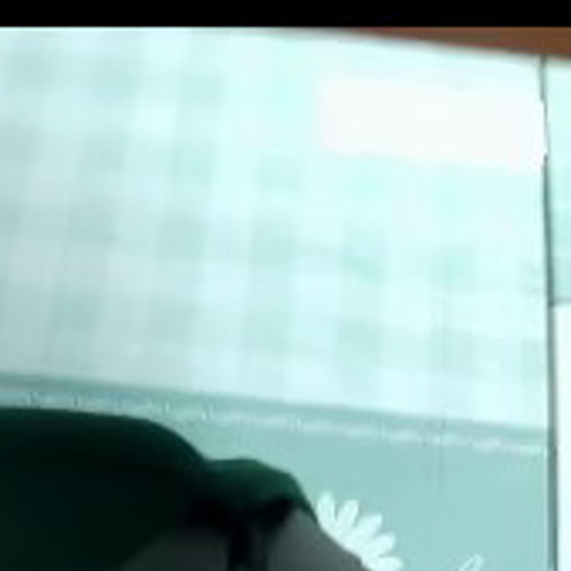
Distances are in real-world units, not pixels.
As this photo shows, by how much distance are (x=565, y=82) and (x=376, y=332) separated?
1.059 ft

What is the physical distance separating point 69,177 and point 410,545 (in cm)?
42.1

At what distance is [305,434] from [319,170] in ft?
0.791

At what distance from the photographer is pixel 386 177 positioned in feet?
2.356

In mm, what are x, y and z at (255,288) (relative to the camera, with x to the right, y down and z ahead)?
(-26, 3, 661)

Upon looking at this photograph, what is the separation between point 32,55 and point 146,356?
0.312 m

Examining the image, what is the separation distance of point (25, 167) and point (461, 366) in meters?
0.412

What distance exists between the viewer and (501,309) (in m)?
0.688

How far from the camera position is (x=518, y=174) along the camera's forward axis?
73.8 cm

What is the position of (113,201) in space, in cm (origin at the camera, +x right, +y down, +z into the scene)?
(-14.9, -7.3, 67.3)

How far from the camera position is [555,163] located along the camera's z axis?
0.747 m

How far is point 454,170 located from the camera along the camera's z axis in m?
0.730

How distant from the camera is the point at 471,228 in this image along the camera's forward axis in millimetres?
712

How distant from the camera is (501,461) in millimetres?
639

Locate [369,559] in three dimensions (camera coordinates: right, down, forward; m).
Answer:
(0.066, 0.214, 0.595)

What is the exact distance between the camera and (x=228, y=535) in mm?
157

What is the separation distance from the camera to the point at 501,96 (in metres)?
0.766

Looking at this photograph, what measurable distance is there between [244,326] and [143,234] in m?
0.118
